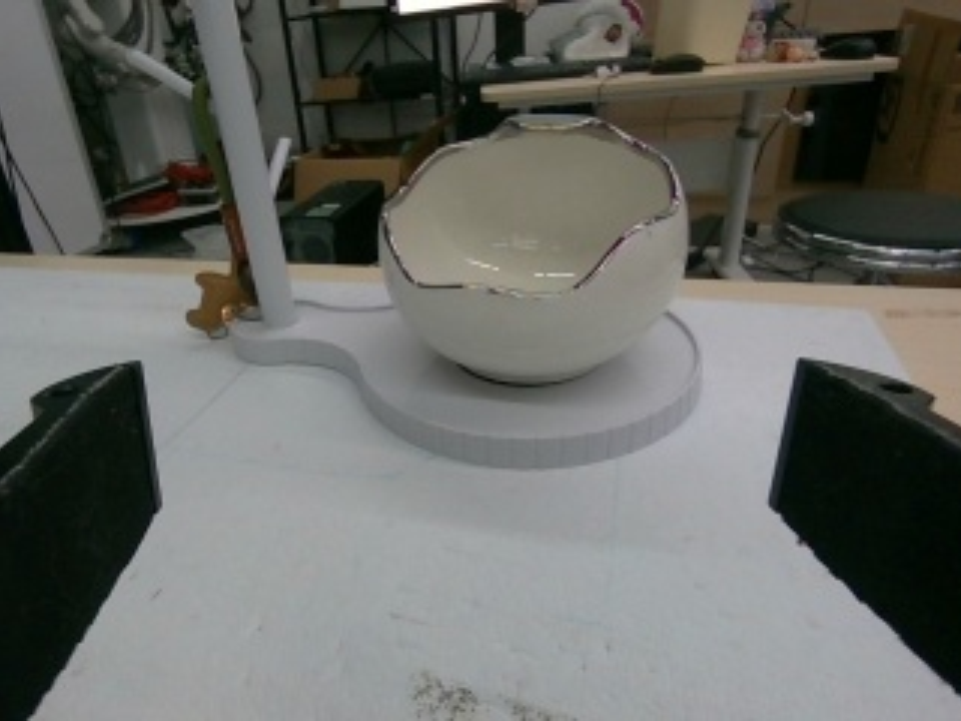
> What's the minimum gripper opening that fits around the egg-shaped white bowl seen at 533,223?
12.7 cm.
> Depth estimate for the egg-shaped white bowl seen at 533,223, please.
33.7 cm.
